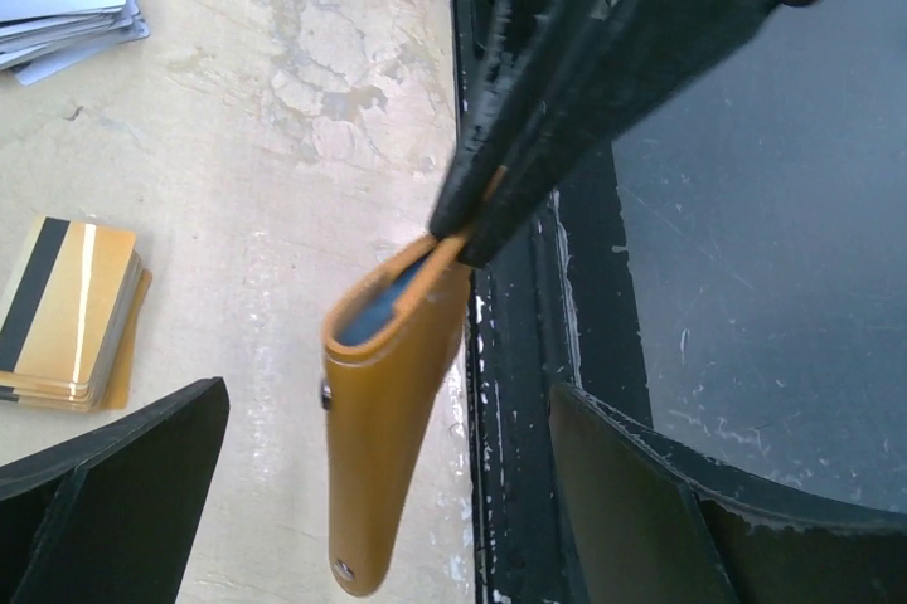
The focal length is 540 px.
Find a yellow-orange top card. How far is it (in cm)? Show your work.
Position in the image: (66, 282)
Edge pixels: (31, 378), (86, 224)
Size in the image = sqrt((86 - 31)^2 + (378 - 224)^2) = 164 px
Actual size ≈ 8.6 cm
Depth = focal length * actual size / size in the image = 540 * 8.6 / 164 = 28.3 cm
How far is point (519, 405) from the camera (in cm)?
33.2
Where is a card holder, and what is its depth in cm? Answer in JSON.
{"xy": [396, 320], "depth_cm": 9.2}
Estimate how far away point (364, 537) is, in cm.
12.8
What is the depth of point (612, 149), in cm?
40.3
